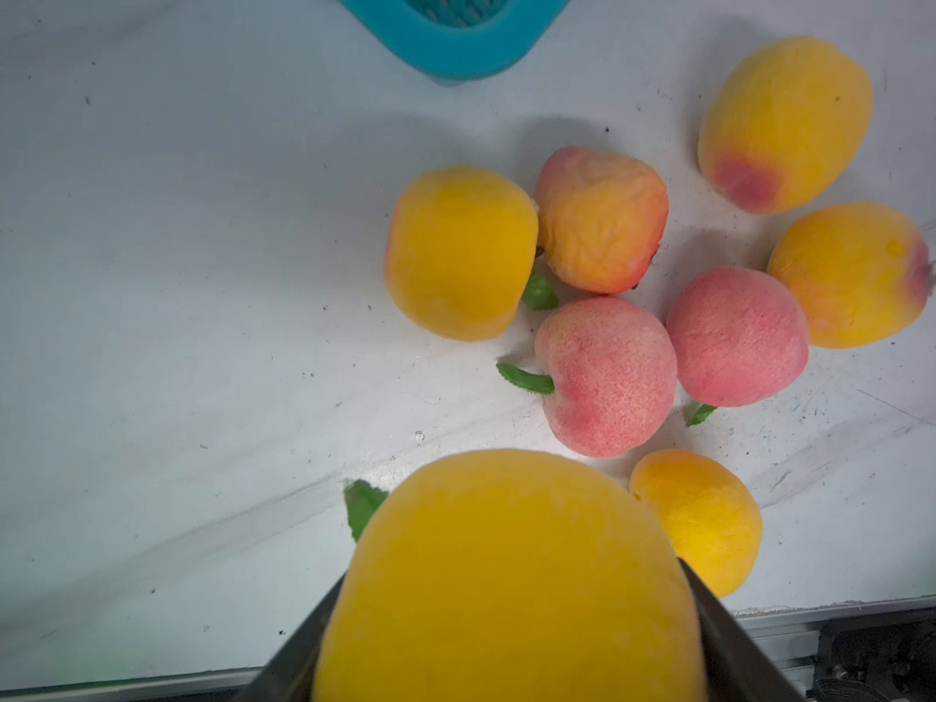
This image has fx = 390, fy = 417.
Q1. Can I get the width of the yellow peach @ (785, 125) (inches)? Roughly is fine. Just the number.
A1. 3

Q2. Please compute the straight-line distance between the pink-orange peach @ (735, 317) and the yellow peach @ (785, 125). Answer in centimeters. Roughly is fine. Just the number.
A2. 9

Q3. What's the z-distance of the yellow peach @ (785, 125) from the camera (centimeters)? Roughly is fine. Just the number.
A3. 19

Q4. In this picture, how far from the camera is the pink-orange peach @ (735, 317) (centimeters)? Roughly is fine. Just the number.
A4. 20

